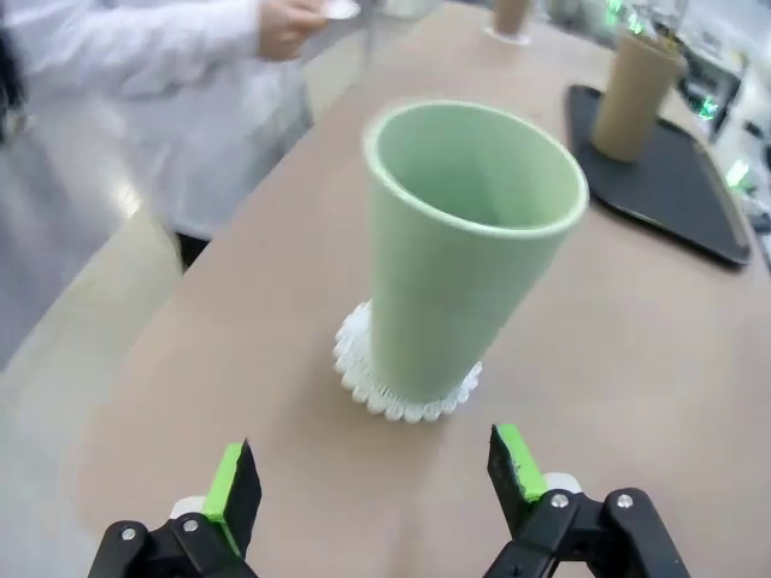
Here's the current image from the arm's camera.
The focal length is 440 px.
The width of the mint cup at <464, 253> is 6.9 cm.
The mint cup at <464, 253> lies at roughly 13.5 cm from the camera.
